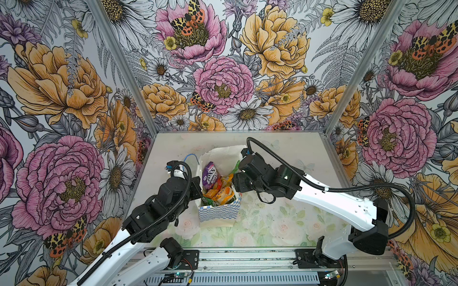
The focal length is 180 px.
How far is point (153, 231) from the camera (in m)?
0.437
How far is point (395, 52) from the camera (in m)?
0.762
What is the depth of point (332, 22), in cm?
79.4
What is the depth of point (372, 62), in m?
0.879
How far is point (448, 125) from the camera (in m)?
0.578
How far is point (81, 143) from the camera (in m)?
0.663
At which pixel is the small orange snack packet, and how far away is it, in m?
(211, 194), 0.799 m
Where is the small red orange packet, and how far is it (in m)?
(219, 184), 0.829 m
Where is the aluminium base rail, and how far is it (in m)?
(271, 267), 0.748 m
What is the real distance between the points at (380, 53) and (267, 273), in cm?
109.0
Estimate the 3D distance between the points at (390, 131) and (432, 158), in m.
0.191
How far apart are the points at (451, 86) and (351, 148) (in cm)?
52.0
